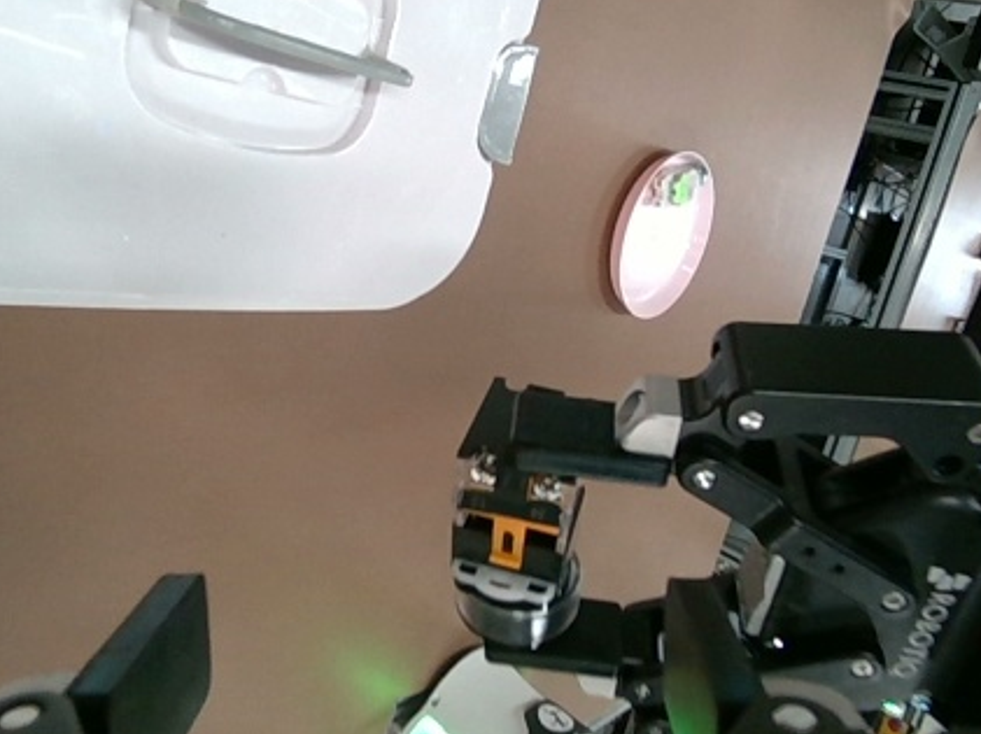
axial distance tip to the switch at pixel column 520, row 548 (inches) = 1.9
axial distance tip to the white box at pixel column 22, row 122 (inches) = 5.5
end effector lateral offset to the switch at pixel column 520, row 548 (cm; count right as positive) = 1.7
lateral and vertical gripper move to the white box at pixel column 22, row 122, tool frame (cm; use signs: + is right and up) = [-14.5, 10.8]
